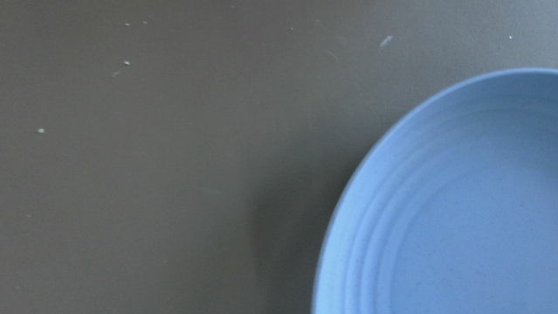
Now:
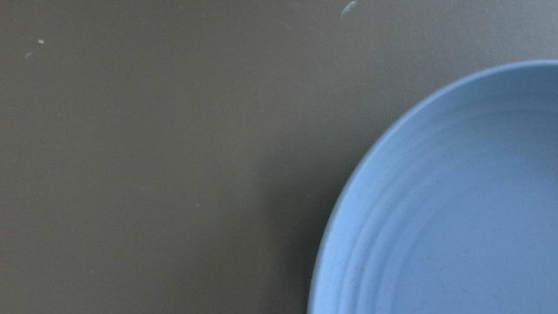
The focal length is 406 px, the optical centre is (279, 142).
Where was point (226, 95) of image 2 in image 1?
[282, 114]
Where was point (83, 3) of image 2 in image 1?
[163, 30]
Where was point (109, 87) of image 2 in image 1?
[184, 103]
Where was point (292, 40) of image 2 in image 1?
[338, 68]
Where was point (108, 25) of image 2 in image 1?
[184, 51]
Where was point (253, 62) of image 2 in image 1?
[305, 86]
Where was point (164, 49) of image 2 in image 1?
[231, 72]
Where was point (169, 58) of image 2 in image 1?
[235, 80]
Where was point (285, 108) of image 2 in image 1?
[331, 125]
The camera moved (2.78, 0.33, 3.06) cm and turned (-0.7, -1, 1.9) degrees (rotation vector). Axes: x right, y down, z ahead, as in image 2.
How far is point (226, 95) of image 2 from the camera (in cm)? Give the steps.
In image 1: (282, 114)
Lens distortion: small
Corrected for the turn = (282, 114) rotated by (0.7, 1, -1.9) degrees = (288, 109)
Disparity in x = 288 - 226 = 62 px
Pixels from centre = 288 - 279 = 9 px
Depth = (focal length * move right - pixels from centre * move ahead) / disparity = (406 * 2.78 - 9 * 3.06) / 62 = (1128.68 - 27.54) / 62 = 1101.14 / 62 = 17.8 cm
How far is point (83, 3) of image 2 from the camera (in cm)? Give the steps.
In image 1: (163, 30)
Lens distortion: small
Corrected for the turn = (163, 30) rotated by (0.7, 1, -1.9) degrees = (167, 29)
Disparity in x = 167 - 83 = 84 px
Pixels from centre = 167 - 279 = -112 px
Depth = (focal length * move right - pixels from centre * move ahead) / disparity = (406 * 2.78 - (-112) * 3.06) / 84 = (1128.68 - (-342.72)) / 84 = 1471.4 / 84 = 17.5 cm
